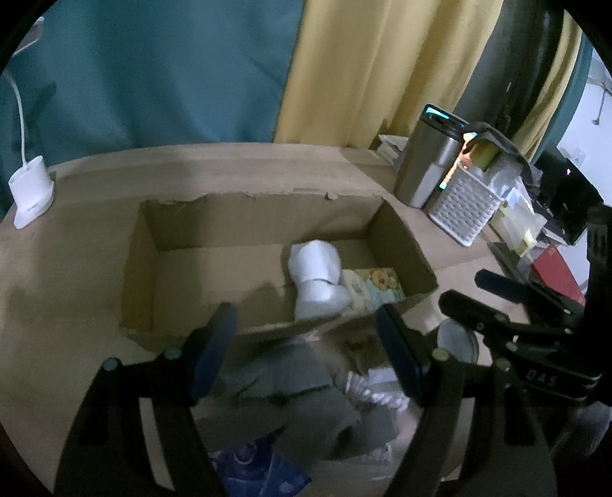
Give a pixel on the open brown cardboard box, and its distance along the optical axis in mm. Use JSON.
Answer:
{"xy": [199, 226], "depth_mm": 212}

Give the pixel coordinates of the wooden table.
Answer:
(77, 275)

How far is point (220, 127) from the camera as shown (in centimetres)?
38.6

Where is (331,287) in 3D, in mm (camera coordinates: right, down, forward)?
(24, 35, 204)

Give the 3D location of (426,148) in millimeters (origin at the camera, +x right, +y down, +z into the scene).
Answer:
(189, -153, 306)

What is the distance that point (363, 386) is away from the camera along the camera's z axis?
0.490 feet

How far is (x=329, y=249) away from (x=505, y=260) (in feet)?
1.217

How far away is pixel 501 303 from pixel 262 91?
54.9 centimetres

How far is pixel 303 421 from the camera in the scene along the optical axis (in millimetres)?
112

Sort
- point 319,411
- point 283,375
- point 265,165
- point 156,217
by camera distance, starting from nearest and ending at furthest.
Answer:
point 319,411 < point 283,375 < point 156,217 < point 265,165

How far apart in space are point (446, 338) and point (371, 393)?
0.076 m

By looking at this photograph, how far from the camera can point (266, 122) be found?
409mm

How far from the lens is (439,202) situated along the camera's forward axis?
0.346 metres

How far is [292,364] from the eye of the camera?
0.150 m

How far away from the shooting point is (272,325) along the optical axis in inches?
5.38

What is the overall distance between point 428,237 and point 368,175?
0.170 m

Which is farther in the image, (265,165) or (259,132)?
(259,132)

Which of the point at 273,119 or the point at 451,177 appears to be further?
the point at 273,119

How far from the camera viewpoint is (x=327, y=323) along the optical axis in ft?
0.521
